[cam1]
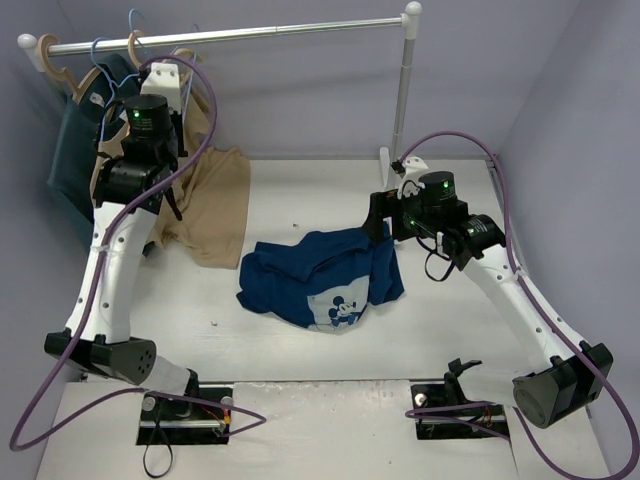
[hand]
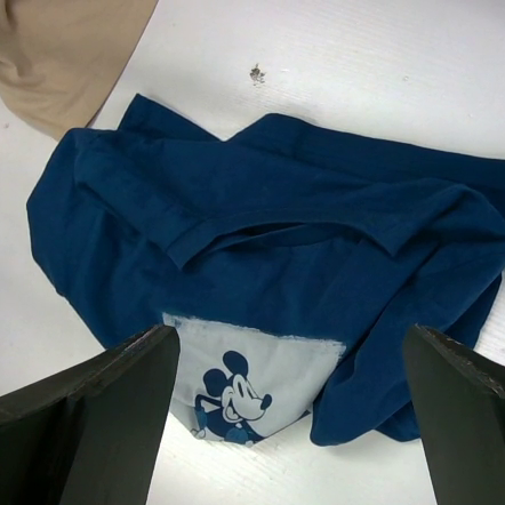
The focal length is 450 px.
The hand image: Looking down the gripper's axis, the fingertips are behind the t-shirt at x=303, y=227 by 0.200 m.
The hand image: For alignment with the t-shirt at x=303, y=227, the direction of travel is right.
